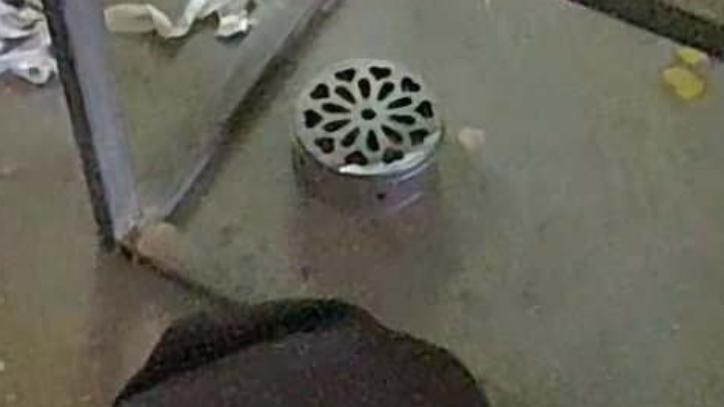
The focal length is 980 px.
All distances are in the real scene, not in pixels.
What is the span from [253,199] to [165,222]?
8.1 cm

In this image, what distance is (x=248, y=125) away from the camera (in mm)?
942

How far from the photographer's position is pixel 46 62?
96.9 cm

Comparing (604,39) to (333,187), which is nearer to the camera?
(333,187)

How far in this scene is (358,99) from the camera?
35.75 inches

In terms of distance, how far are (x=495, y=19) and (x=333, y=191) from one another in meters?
0.349

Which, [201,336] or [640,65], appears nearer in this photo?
[201,336]

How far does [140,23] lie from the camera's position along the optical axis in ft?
3.311

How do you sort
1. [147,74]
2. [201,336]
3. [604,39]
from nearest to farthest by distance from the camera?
[201,336], [147,74], [604,39]

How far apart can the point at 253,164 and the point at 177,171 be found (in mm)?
73

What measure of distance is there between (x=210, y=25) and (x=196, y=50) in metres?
0.032

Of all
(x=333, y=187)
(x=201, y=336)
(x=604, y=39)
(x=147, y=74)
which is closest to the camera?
(x=201, y=336)

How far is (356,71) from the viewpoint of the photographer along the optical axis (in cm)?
92.3

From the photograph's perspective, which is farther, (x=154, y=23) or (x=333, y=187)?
(x=154, y=23)

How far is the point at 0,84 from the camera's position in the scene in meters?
0.961

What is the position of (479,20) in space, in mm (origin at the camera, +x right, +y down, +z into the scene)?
(132, -205, 1107)

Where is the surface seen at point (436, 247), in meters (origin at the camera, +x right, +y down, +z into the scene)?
(0.066, 0.039, 0.880)

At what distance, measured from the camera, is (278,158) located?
90.3 centimetres

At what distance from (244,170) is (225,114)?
0.276 feet

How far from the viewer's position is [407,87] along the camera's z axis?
92.3 centimetres

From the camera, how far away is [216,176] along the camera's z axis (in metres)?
0.900

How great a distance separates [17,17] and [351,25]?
14.54 inches

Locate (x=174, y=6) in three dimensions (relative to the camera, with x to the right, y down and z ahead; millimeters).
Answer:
(-198, -208, 1029)
